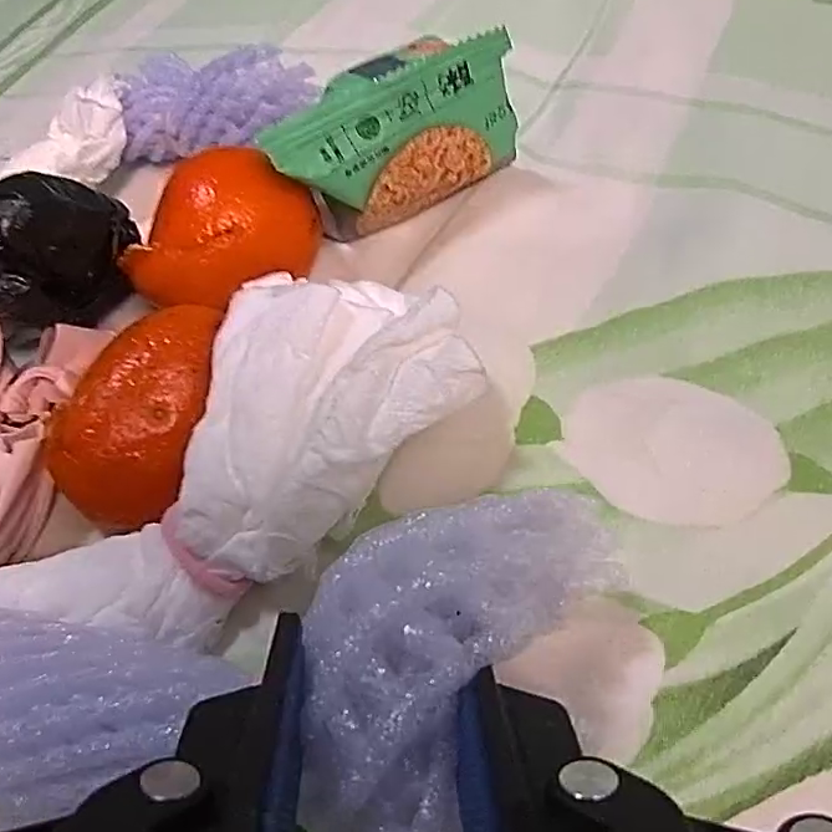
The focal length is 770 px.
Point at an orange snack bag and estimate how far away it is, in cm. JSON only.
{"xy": [230, 223], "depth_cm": 19.3}
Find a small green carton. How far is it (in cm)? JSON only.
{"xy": [417, 121], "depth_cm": 19.9}
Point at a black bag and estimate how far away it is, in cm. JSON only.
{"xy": [30, 250], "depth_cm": 18.5}
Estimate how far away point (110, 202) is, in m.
0.205
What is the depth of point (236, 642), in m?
0.160
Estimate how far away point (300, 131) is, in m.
0.190
